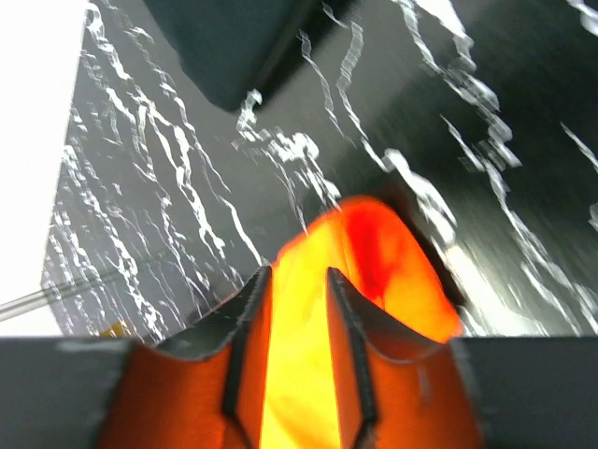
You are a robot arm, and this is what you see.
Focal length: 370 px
> Compute the depth of the surface at x=215, y=189 in camera coordinates. (Unit: inches)
Looking through the camera, the surface at x=215, y=189 is about 11.8 inches away.
> Let me know the depth of the surface at x=114, y=310. (Unit: inches)
The image puts the surface at x=114, y=310 at a depth of 21.6 inches.
> Which is closer to where the photo was taken from, the surface at x=101, y=102 or the surface at x=479, y=300?
Of the two, the surface at x=101, y=102 and the surface at x=479, y=300, the one nearest the camera is the surface at x=479, y=300.
> Is the distance from the camera to the surface at x=255, y=167 greater than the distance to the surface at x=537, y=78?
yes
